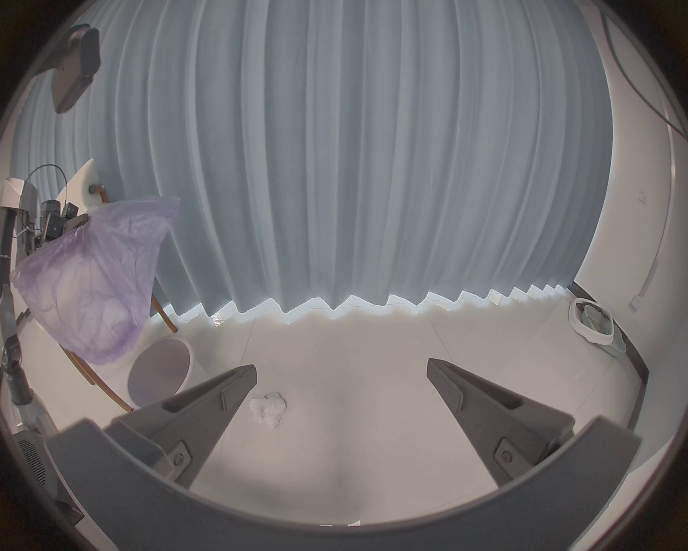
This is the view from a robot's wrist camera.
range to the spot at pixel 460,144: 443 mm
range to the spot at pixel 376,277: 748 mm
range to the spot at pixel 356,387: 527 mm
